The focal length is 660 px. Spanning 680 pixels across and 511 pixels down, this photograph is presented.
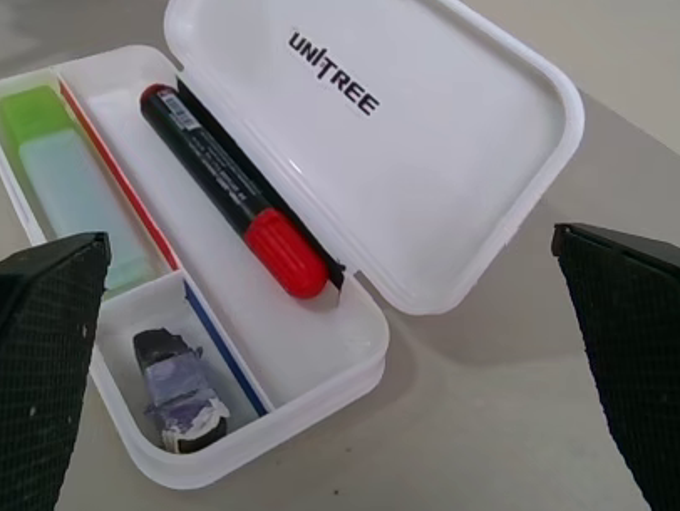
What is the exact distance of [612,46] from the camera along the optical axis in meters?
0.368

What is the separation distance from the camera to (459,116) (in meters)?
0.202

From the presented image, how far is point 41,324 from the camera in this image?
0.075 m

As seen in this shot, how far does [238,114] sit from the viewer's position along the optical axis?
10.60 inches

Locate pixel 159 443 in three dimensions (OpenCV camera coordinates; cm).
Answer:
(-5.2, 5.4, 19.2)

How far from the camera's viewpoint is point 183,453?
0.601 ft

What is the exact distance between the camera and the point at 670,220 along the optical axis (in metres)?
0.280

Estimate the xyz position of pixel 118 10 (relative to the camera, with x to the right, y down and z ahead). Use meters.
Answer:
(-0.121, -0.134, 0.343)

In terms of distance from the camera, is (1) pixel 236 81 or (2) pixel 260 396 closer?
(2) pixel 260 396

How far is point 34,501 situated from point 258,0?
0.226 m

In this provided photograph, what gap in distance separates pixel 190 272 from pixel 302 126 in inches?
2.71

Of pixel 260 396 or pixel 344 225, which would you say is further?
pixel 344 225

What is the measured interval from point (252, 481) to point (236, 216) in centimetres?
9.2

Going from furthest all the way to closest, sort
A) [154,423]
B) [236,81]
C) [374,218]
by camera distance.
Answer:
[236,81] → [374,218] → [154,423]

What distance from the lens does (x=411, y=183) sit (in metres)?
0.216

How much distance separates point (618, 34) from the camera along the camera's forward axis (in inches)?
14.85

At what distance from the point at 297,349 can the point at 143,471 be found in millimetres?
61

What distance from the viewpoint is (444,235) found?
0.209 m

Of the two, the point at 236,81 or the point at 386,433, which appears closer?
the point at 386,433

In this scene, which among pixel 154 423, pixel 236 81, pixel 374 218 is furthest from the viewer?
pixel 236 81

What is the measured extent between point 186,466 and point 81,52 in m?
0.228

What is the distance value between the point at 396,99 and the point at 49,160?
135mm

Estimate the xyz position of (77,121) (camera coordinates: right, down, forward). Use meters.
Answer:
(-0.112, -0.057, 0.270)
